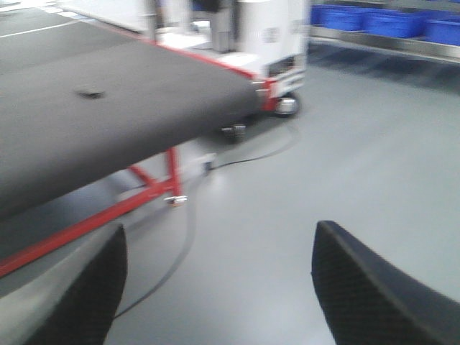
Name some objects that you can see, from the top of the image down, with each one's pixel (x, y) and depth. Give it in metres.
- blue plastic bin: [388, 23], 2.932 m
- blue plastic bin: [446, 31], 2.601 m
- white machine cabinet: [272, 31], 2.179 m
- black conveyor belt: [81, 103], 0.833 m
- small dark object: [208, 167], 2.007 m

